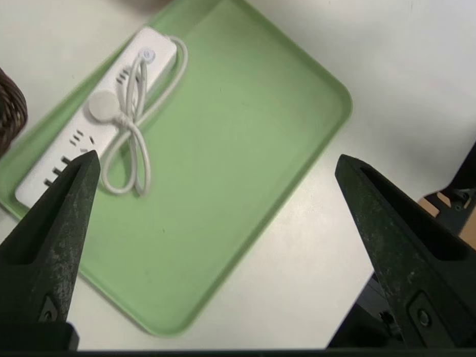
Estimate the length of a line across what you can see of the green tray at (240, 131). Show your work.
Actual size ≈ 38.9 cm
Edge pixels: (88, 280), (279, 31)
Size in the image = √((279 - 88)² + (280 - 31)²) = 314 px
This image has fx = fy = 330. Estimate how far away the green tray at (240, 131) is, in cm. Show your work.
Distance from the camera = focal length × actual size / size in the image = 330 × 38.9 / 314 = 40.9 cm
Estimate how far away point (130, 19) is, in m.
0.414
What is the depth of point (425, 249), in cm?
7.9
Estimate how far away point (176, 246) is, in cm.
36.8
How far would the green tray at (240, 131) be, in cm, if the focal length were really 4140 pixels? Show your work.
Distance from the camera = focal length × actual size / size in the image = 4140 × 38.9 / 314 = 512.9 cm
